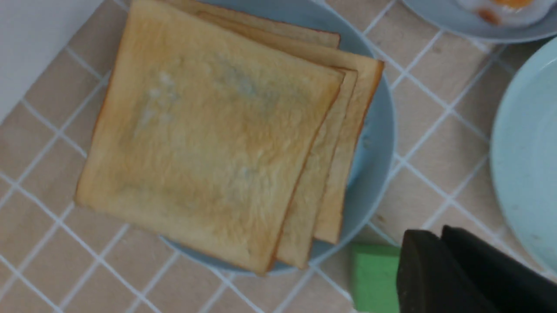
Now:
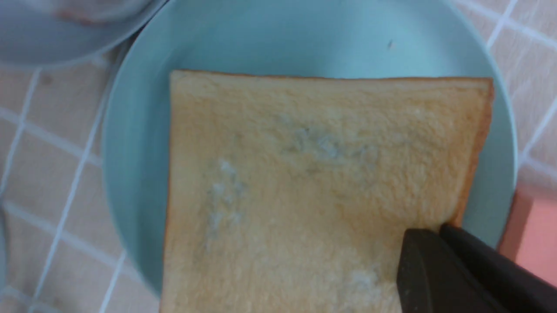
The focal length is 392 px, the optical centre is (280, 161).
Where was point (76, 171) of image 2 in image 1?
[437, 116]
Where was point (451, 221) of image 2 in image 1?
moved
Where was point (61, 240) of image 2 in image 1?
[403, 166]
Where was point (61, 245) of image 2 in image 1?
[401, 171]
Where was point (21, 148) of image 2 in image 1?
[396, 88]
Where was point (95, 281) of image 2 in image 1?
[421, 207]
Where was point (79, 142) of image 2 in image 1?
[447, 95]
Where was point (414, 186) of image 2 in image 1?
moved
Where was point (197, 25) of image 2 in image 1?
out of view
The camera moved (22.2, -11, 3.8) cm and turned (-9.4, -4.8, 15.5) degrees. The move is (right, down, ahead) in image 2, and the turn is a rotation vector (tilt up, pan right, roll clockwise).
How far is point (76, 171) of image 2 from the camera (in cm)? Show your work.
In image 1: (437, 116)
Lens distortion: small
Without the rotation = (437, 116) rotated by (9.4, 4.8, -15.5) degrees = (455, -2)
Disparity in x = 455 - 76 = 379 px
Pixels from centre = 455 - 280 = 175 px
Depth = (focal length * move right - pixels from centre * move ahead) / disparity = (392 * 22.2 - 175 * 3.8) / 379 = (8702.4 - 665) / 379 = 8037.4 / 379 = 21.2 cm
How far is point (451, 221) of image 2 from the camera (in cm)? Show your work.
In image 1: it moved, so can't triangulate
Depth ~ 10.9 cm
